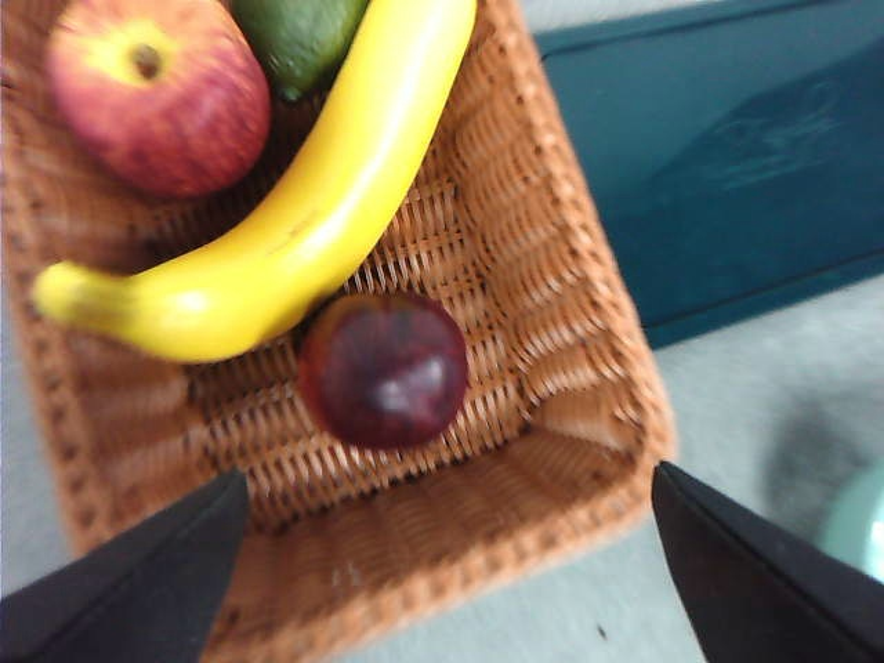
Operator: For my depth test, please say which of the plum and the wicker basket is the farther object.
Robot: The wicker basket, by depth.
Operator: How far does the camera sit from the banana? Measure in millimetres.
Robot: Around 228 mm.
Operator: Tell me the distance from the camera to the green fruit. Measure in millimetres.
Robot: Its depth is about 235 mm.
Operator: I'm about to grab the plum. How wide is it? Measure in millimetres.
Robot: I'd estimate 59 mm.
